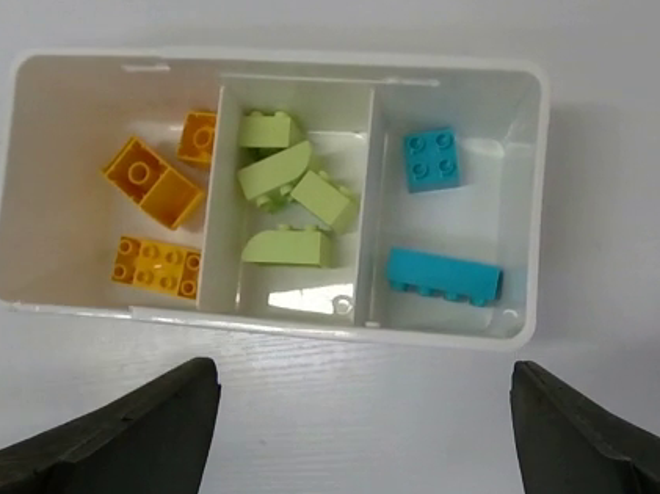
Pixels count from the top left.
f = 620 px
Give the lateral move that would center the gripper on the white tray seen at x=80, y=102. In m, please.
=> 0.178 m left
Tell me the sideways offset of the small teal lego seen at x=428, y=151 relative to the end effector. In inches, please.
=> 1.2 in right
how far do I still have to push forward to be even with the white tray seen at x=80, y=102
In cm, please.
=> 24.0 cm
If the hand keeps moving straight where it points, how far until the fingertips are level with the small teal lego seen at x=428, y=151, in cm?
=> 22.2 cm
